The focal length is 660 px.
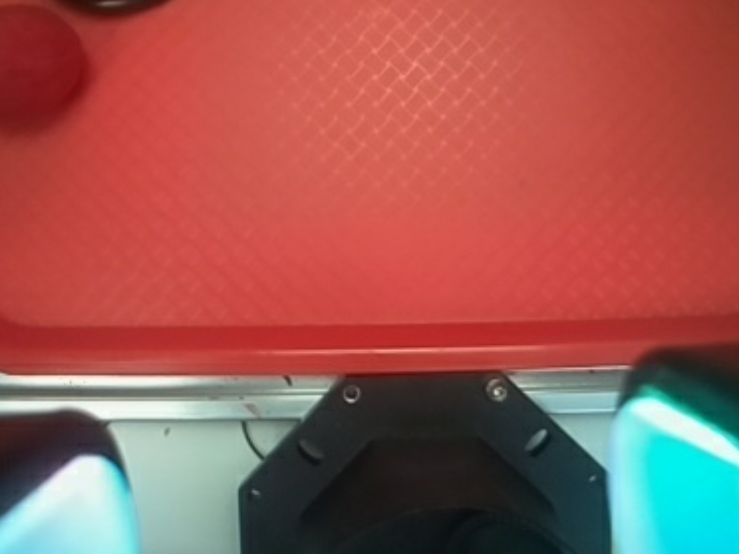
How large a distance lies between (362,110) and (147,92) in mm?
93

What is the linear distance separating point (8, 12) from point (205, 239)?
11.9cm

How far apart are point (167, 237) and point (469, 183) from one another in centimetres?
13.1

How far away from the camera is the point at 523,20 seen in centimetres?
27.7

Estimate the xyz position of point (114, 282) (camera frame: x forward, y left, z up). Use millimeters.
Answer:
(281, 109, -3)

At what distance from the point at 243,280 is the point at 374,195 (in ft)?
0.22

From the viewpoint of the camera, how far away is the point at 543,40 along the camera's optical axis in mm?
278

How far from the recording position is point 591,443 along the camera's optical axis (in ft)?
0.94

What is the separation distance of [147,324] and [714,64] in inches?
10.78

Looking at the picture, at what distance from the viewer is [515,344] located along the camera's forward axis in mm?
273

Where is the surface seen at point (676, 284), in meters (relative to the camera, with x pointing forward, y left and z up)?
(0.283, -0.134, -0.004)

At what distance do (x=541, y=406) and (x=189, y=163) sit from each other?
0.592ft

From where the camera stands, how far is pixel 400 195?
0.28 meters

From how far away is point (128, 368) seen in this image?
273mm

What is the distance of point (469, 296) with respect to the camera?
0.927ft

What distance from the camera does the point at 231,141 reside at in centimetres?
27.8

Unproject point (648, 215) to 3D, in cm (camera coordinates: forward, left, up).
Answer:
(28.1, -12.2, 2.6)

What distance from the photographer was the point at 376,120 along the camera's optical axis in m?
0.28
